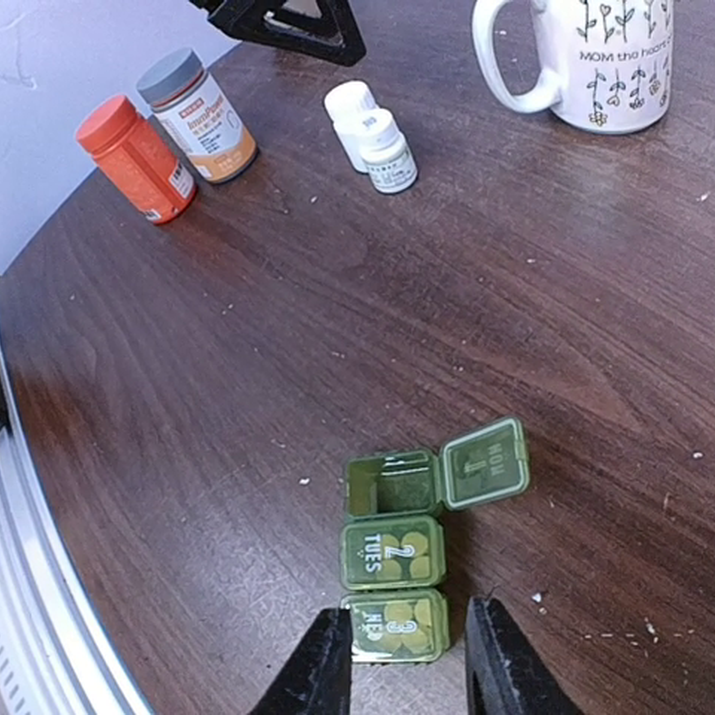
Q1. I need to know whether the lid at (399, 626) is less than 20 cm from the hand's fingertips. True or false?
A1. True.

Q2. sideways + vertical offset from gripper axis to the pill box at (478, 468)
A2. Right 2.9 cm, then down 2.8 cm.

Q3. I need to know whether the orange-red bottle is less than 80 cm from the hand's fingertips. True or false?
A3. True.

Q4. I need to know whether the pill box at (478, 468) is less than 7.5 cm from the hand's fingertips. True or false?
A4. False.

